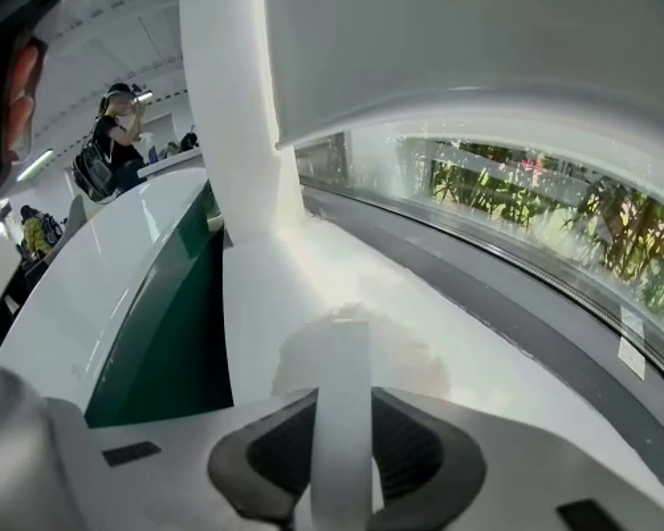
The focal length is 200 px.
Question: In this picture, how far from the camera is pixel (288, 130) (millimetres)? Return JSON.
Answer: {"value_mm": 324}

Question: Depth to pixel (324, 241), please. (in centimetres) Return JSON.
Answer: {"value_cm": 40.3}

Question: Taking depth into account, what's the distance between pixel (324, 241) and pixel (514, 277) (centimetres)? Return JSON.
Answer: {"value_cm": 32.4}

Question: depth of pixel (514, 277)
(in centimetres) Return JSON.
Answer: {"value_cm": 17.1}

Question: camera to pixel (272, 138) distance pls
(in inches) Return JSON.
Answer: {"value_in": 15.6}

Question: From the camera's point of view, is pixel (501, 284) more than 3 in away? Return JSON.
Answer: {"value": true}

